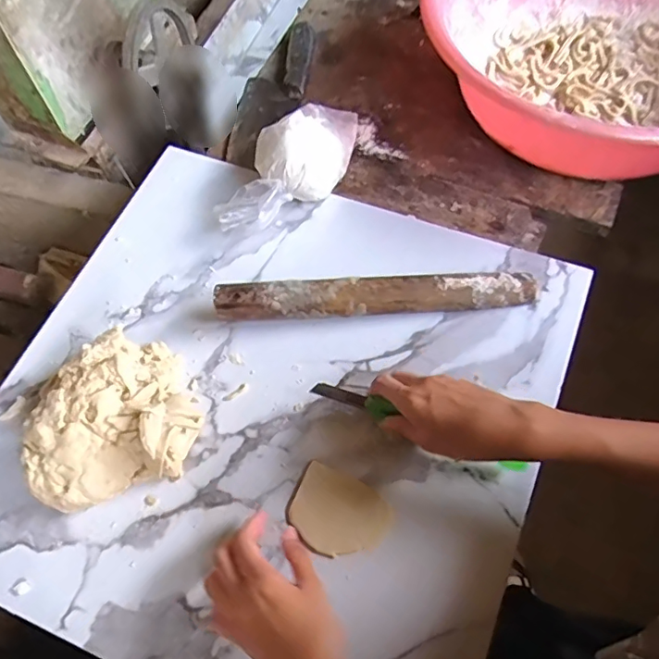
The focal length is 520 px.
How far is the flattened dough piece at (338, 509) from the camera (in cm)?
43.8
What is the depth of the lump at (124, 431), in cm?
44.6
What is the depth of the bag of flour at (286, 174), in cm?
55.6
